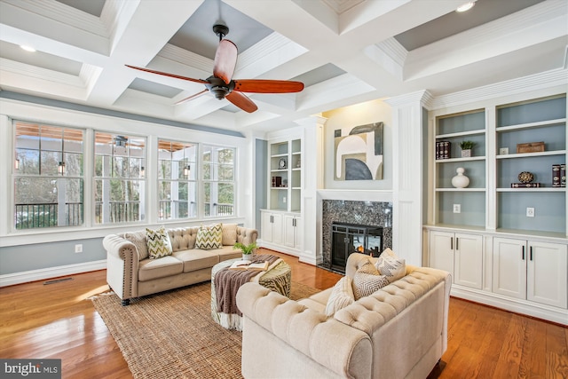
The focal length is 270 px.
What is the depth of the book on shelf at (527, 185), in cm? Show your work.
Edge pixels: (510, 185), (541, 185)
Real size ≈ 36.6 cm
Size in the image = 541 − 510 = 31 px
Distance from the camera = focal length × real size / size in the image = 270 × 36.6 / 31 = 318.8 cm
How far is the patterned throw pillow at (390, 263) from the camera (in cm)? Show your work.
Edge pixels: (379, 256), (404, 275)
Real size ≈ 24.0 cm
Size in the image = √((404 − 379)² + (275 − 256)²) = 31 px
Distance from the camera = focal length × real size / size in the image = 270 × 24.0 / 31 = 209.0 cm
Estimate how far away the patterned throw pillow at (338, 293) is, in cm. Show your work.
Edge pixels: (348, 276), (327, 316)
Real size ≈ 28.3 cm
Size in the image = √((348 − 327)² + (316 − 276)²) = 45 px
Distance from the camera = focal length × real size / size in the image = 270 × 28.3 / 45 = 169.8 cm
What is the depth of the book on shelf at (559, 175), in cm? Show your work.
Edge pixels: (558, 164), (558, 187)
Real size ≈ 26.1 cm
Size in the image = 187 − 164 = 23 px
Distance from the camera = focal length × real size / size in the image = 270 × 26.1 / 23 = 306.4 cm
